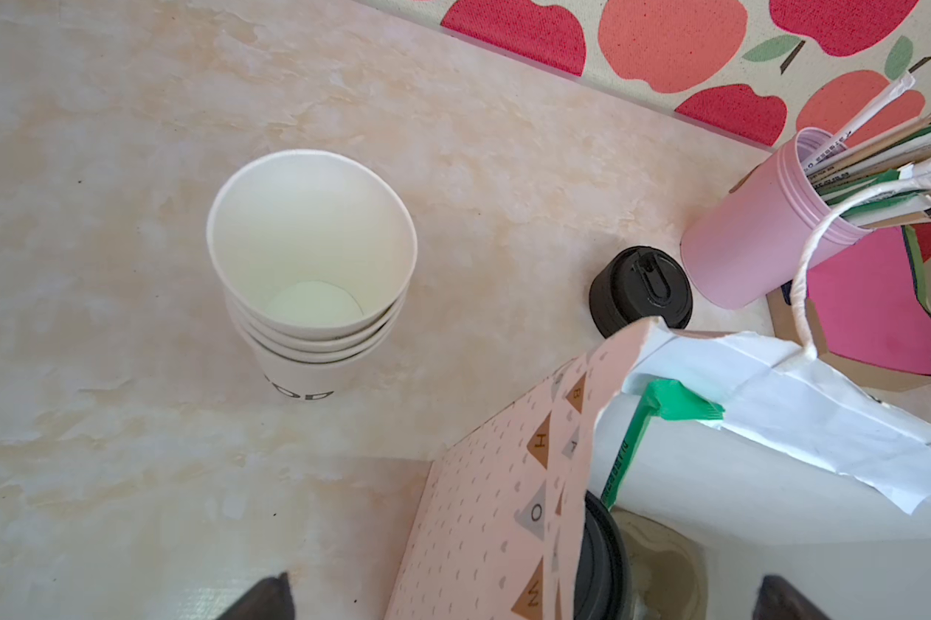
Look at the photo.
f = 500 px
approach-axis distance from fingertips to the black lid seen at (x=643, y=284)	340mm
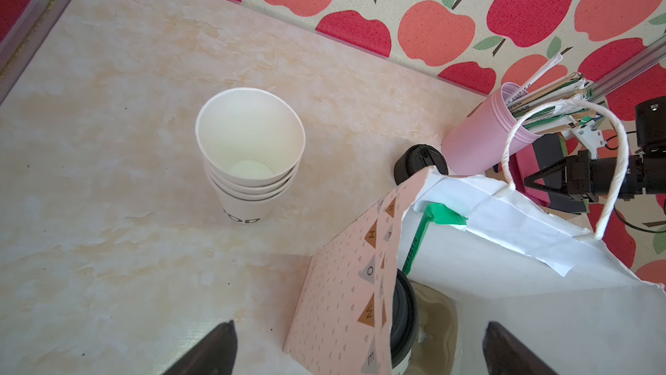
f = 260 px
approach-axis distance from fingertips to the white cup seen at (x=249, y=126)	206mm
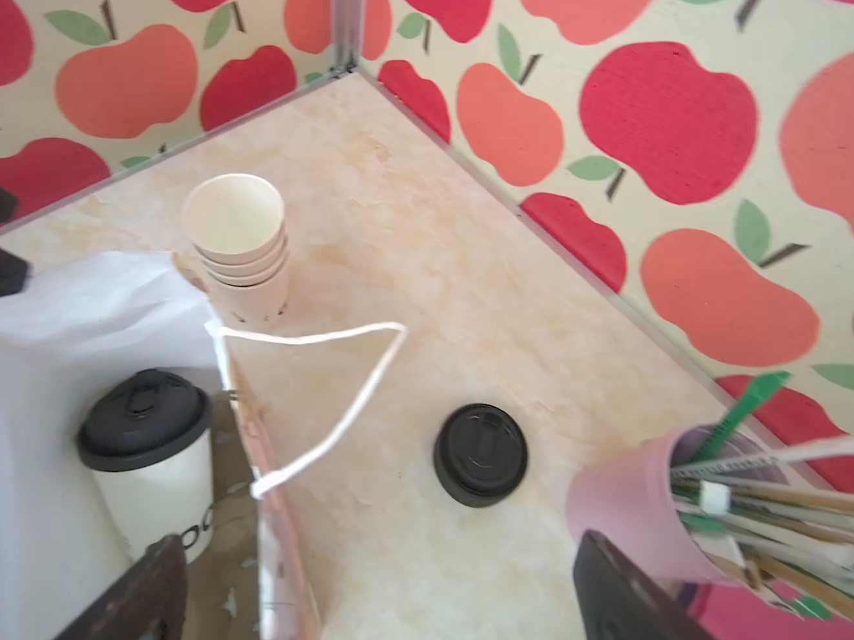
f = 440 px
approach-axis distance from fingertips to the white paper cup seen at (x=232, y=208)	351mm
